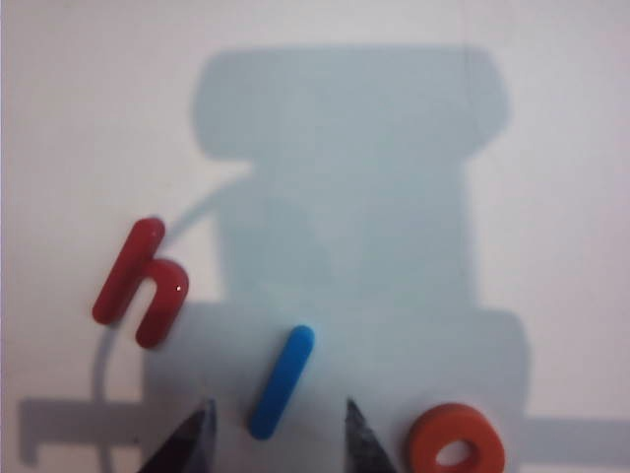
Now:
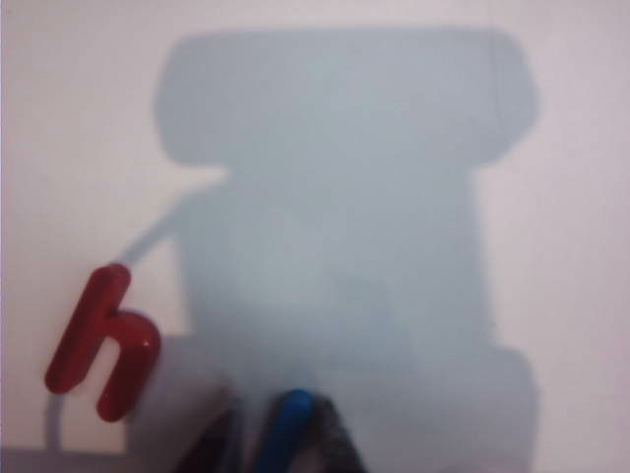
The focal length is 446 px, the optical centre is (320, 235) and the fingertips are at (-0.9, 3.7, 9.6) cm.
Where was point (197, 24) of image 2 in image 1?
[225, 42]
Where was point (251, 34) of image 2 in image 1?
[270, 52]
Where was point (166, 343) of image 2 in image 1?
[195, 287]
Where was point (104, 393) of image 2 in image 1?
[142, 323]
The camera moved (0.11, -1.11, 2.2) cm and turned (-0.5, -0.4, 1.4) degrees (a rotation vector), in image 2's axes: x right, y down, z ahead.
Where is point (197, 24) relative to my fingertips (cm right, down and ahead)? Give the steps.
In image 1: (225, 42)
Lens distortion: small
Without the rotation = (225, 42) rotated by (0.5, 0.4, -1.4) degrees = (223, 40)
Shift in x = 223 - 197 = 26 px
Pixels from centre = 223 - 320 = -97 px
Depth = (focal length × move right - pixels from centre × move ahead) / shift = (446 × 0.11 - (-97) × 2.2) / 26 = (49.06 - (-213.4)) / 26 = 262.46 / 26 = 10.1 cm
Right of the camera = (x - centre x) × depth / focal length = (197 - 320) × 10.1 / 446 = -2.8 cm
Down from the camera = (y - centre y) × depth / focal length = (24 - 235) × 10.1 / 446 = -4.8 cm
From the fingertips = (right, down, depth) - fingertips = (-2.8, -4.8, 10.1) - (-0.9, 3.7, 9.6) = (-1.9, -8.5, 0.5) cm
Is that point where the fingertips would close? no
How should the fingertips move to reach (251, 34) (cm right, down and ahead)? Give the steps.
In image 1: (270, 52)
Lens distortion: small
Without the rotation = (270, 52) rotated by (0.5, 0.4, -1.4) degrees = (268, 49)
Shift in x = 268 - 251 = 17 px
Pixels from centre = 268 - 320 = -52 px
Depth = (focal length × move right - pixels from centre × move ahead) / shift = (446 × 0.11 - (-52) × 2.2) / 17 = (49.06 - (-114.4)) / 17 = 163.46 / 17 = 9.6 cm
Right of the camera = (x - centre x) × depth / focal length = (251 - 320) × 9.6 / 446 = -1.5 cm
Down from the camera = (y - centre y) × depth / focal length = (34 - 235) × 9.6 / 446 = -4.3 cm
From the fingertips = (right, down, depth) - fingertips = (-1.5, -4.3, 9.6) - (-0.9, 3.7, 9.6) = (-0.6, -8.0, 0.0) cm
Is that point where the fingertips would close? no
